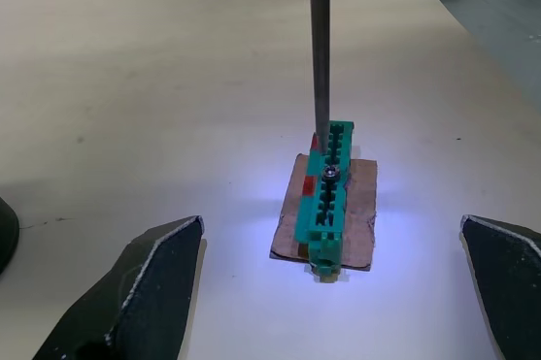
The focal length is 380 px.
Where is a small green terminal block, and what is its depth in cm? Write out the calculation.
Pixel: (320, 225)
Opposite edges: (301, 195), (346, 199)
Size in pixels = √((346 - 301)² + (199 - 195)²) = 45 px
Actual size ≈ 1.1 cm
Depth = focal length × actual size / size in pixels = 380 × 1.1 / 45 = 9.3 cm
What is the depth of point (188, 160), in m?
0.131
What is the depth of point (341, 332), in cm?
9.1
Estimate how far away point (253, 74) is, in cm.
16.6
